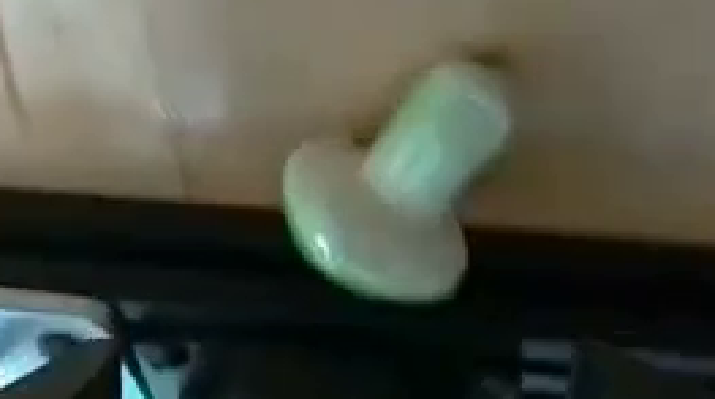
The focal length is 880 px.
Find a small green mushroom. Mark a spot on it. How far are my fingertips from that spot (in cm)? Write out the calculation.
Where the fingertips would meet: pixel (356, 377), depth ≈ 11.0 cm
Small green mushroom: pixel (400, 188), depth ≈ 12.6 cm
Forward = object depth - fingertip depth = 12.6 - 11.0 = 1.6 cm
Right of the fingertips ≈ 0.8 cm
Down from the fingertips ≈ -2.4 cm
Total distance = sqrt(forward^2 + right^2 + down^2) = sqrt(1.6^2 + 0.8^2 + (-2.4)^2) = 3.0 cm
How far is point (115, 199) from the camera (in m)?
0.158
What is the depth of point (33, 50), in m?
0.135
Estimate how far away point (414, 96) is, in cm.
12.2
